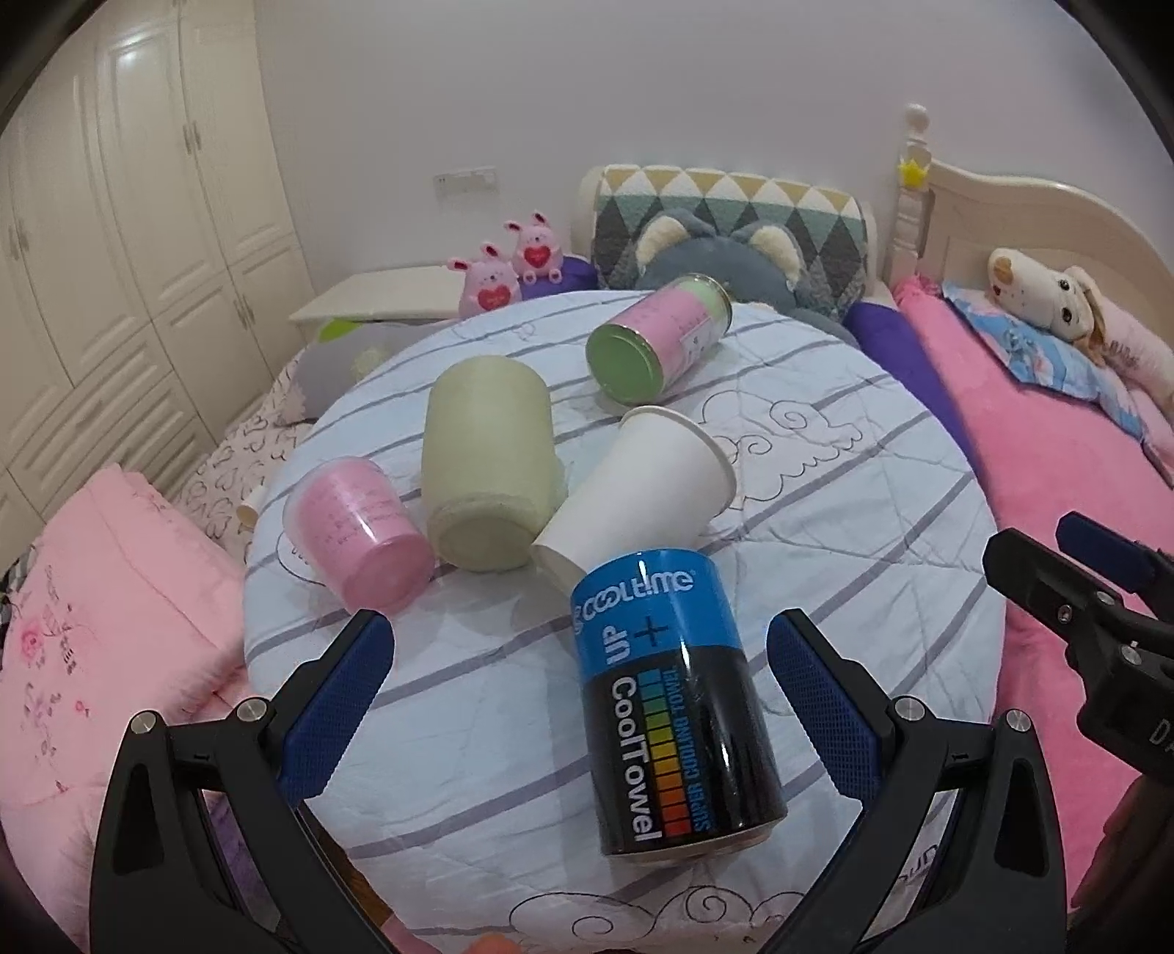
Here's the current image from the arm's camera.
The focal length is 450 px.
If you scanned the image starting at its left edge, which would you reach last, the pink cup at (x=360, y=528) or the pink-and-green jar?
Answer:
the pink-and-green jar
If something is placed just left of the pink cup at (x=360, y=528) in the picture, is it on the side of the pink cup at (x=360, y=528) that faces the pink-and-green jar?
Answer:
no
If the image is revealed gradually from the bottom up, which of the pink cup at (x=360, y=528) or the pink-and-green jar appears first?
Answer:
the pink cup
